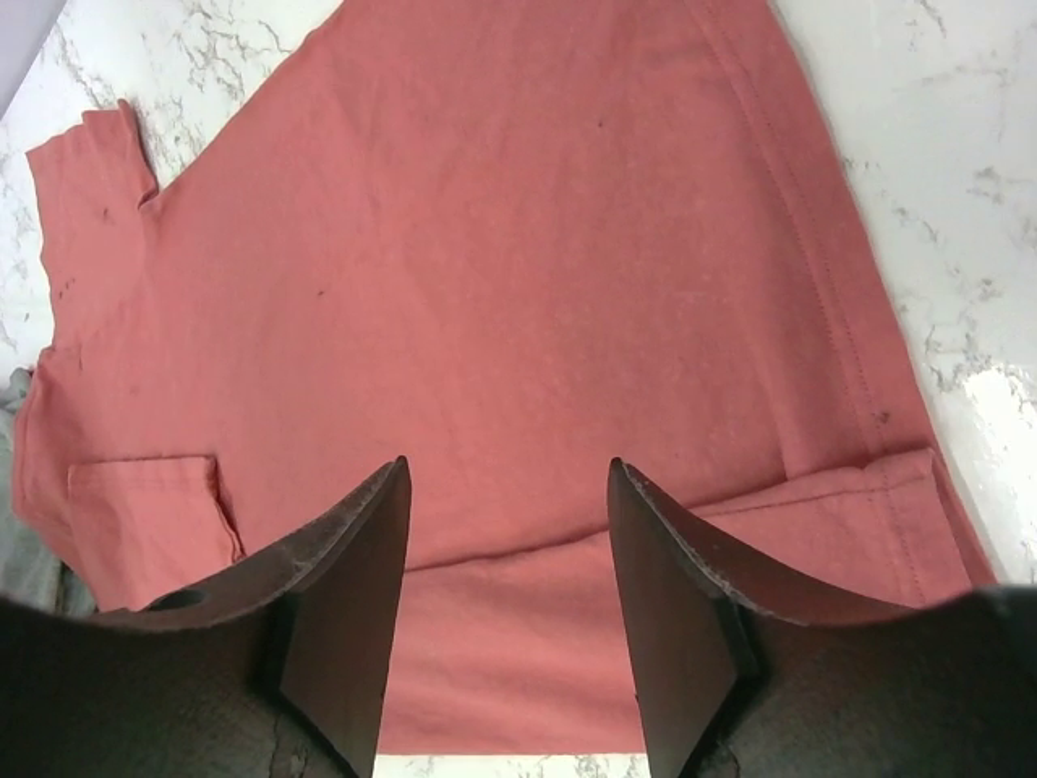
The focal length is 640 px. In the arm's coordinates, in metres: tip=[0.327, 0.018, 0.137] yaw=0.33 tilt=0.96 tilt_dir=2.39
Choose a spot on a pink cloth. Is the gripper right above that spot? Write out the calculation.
Pink cloth: pixel (512, 247)
Where the gripper would land: (682, 425)
Gap right in the image ≈ -0.078 m
Gap up in the image ≈ 0.077 m
Image right, in the arm's axes = (cos(yaw), sin(yaw)) = (cos(0.33), sin(0.33)) = (0.946, 0.324)
Image up, in the arm's axes = (-sin(yaw), cos(yaw)) = (-0.324, 0.946)
Move = gap right × image right + gap up × image up = -0.078 × (0.946, 0.324) + 0.077 × (-0.324, 0.946) = (-0.099, 0.048) m
Target = tip + move = (0.327, 0.018) + (-0.099, 0.048) = (0.228, 0.066) m
Distance to move = √((-0.099)² + 0.048²) = 0.110 m
Lined up (within 0.02 m)? 0.110 ≥ 0.02, so no
